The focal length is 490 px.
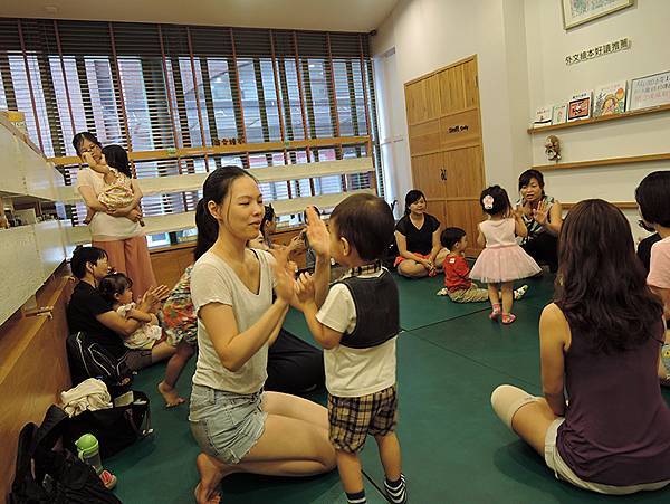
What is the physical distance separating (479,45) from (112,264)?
4.56 meters

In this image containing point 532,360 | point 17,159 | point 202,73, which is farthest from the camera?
point 202,73

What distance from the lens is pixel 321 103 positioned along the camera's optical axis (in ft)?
24.1

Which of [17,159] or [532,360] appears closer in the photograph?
[17,159]

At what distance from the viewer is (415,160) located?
7.07m

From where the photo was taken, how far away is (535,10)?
516 centimetres

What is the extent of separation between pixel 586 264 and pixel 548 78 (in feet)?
14.4

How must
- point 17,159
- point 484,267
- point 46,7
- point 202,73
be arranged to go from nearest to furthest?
1. point 17,159
2. point 484,267
3. point 46,7
4. point 202,73

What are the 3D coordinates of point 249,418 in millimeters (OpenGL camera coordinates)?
(-314, -612, -1787)

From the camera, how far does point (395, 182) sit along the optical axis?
311 inches

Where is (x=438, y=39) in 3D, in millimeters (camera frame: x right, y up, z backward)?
(1314, 2699, -6176)

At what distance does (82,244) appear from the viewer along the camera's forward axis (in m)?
5.64

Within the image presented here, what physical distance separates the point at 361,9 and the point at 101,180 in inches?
180

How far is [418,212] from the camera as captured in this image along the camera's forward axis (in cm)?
541

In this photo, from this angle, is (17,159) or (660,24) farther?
(660,24)

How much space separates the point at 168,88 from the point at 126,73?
52cm

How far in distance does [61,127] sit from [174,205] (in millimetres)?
1571

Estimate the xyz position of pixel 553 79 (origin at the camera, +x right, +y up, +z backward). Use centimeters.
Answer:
(231, 182, -514)

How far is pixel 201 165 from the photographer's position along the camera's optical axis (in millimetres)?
6613

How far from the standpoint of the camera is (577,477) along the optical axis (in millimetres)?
1669

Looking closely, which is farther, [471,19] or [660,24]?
[471,19]

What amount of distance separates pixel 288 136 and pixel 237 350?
5951 mm

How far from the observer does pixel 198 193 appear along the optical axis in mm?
6508
